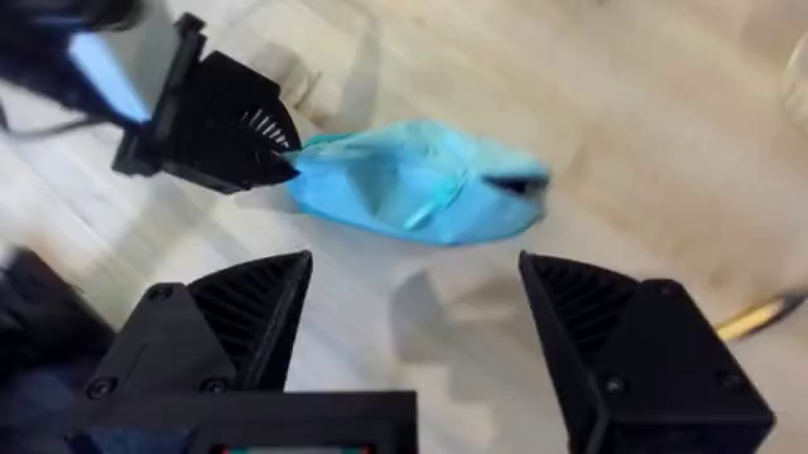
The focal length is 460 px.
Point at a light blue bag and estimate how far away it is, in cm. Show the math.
Pixel: (419, 182)
Opposite edges: (289, 155), (541, 203)
Size in the image = √((541 - 289)² + (203 - 155)²) = 257 px
Real size ≈ 19.9 cm
Distance from the camera = focal length · real size / size in the image = 460 · 19.9 / 257 = 35.6 cm
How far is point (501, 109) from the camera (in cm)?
43.6
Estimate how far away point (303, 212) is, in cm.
44.7
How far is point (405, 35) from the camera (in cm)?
46.1
